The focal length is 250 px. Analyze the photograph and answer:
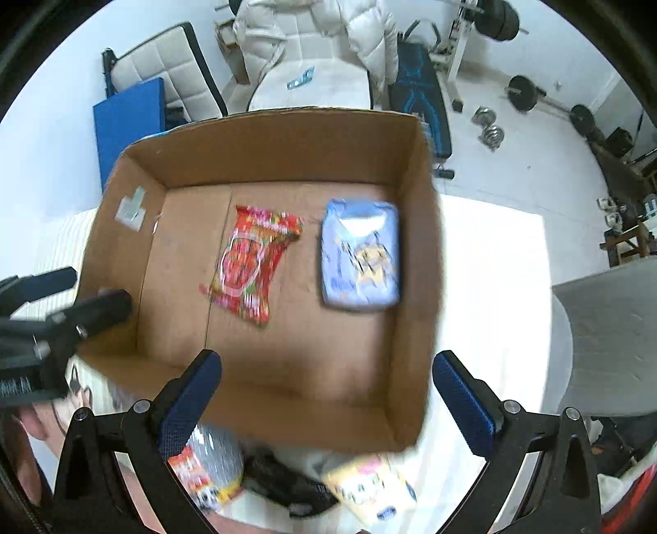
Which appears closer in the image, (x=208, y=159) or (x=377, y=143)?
(x=377, y=143)

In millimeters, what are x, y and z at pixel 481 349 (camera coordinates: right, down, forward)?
(171, 79, 234)

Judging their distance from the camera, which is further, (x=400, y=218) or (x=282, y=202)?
(x=282, y=202)

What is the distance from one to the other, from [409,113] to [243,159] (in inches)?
42.11

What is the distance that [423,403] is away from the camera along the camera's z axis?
13.4cm

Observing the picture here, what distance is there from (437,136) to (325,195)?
3.317 ft

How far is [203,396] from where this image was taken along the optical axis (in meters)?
0.081

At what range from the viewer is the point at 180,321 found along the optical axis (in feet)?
0.856

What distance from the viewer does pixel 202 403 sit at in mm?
79

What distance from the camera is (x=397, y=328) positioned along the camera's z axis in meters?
0.230

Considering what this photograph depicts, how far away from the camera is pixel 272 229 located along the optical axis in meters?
0.237

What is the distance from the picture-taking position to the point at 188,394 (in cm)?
7.2

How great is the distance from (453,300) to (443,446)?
0.169 metres

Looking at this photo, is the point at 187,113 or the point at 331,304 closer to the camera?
the point at 331,304

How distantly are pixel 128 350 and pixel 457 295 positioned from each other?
40.6 cm

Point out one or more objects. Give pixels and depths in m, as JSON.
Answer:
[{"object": "yellow pack", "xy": [370, 489], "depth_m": 0.179}, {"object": "silver-and-red snack bag", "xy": [210, 468], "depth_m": 0.200}, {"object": "white table", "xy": [493, 267], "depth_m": 0.249}]

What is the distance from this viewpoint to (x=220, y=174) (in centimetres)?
26.6

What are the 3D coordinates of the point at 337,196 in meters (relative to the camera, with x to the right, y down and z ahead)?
(0.012, -0.088, 0.266)
